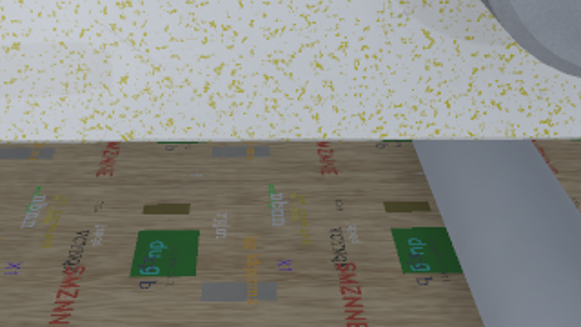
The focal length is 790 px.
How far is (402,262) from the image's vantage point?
2.053ft

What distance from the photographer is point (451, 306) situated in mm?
583

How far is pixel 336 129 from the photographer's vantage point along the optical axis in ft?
0.80

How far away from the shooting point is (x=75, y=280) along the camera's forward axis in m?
0.60

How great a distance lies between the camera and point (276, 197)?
2.305ft

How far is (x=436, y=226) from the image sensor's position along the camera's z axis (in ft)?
2.20
